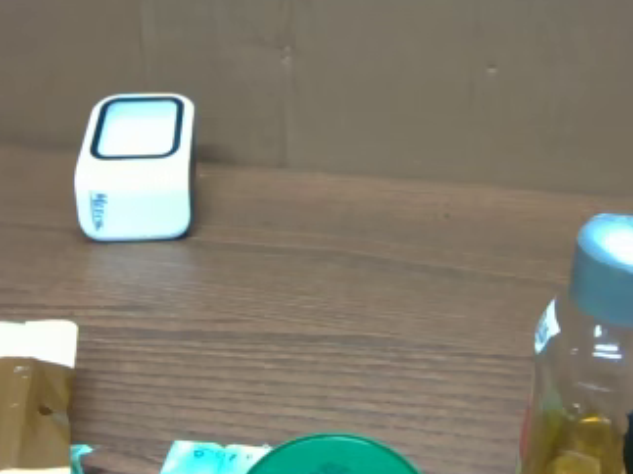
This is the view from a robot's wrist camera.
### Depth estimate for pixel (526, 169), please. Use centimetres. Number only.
60.0

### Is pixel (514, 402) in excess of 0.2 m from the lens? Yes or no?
Yes.

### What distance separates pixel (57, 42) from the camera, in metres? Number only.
0.651

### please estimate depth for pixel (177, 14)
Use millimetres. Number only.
606

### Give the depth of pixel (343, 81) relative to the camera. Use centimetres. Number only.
60.0

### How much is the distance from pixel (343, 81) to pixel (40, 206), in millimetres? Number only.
303

